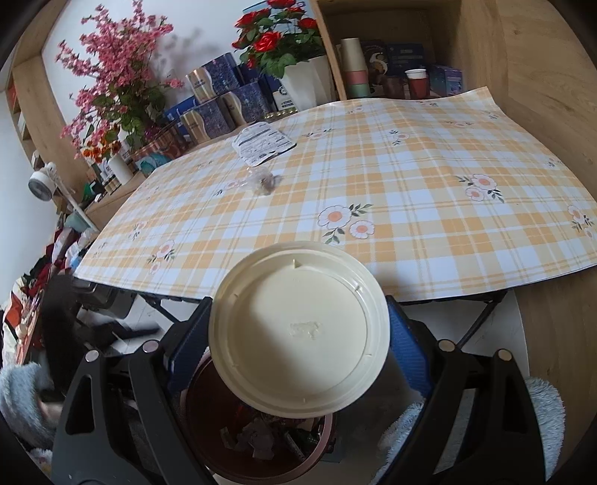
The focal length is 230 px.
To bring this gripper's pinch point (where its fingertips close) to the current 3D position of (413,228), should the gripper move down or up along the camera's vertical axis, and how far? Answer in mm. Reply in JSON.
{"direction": "up", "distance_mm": 48}

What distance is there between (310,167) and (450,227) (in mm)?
235

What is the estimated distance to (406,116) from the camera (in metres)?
0.417

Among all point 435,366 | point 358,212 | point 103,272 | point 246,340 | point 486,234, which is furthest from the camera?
point 103,272

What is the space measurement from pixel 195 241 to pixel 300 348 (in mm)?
263

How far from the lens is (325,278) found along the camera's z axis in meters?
0.117

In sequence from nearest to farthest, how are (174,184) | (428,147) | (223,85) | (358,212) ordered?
(358,212), (428,147), (174,184), (223,85)

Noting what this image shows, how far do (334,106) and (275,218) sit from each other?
46.3 centimetres

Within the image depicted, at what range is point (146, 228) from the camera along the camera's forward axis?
0.410 meters

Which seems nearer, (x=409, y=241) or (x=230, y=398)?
(x=409, y=241)

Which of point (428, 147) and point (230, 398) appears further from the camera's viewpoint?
point (230, 398)

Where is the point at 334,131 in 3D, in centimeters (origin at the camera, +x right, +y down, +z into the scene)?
(7.4, -22.7, 44.5)

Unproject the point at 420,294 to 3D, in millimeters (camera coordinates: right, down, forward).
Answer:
(99, 45, 165)

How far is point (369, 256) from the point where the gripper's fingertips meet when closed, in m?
0.104

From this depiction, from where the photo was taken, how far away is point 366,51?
1.840ft

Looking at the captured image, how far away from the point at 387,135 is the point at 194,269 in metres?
0.390

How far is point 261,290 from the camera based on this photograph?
11.9 centimetres

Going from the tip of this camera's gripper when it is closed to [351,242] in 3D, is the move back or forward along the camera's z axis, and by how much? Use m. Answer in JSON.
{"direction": "forward", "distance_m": 0.097}

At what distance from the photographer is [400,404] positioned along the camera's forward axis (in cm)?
44.7

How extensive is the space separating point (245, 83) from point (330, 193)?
30.76 inches

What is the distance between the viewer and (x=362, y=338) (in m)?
0.098

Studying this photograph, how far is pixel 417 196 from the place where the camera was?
243mm

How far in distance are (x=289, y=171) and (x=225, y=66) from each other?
678mm

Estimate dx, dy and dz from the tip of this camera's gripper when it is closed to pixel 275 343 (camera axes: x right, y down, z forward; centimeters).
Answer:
(-1.2, 1.5, -2.4)

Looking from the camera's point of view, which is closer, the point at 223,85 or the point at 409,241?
the point at 409,241

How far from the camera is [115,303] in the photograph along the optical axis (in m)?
0.899

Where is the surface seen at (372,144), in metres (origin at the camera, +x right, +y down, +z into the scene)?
(0.128, -0.163, 0.361)
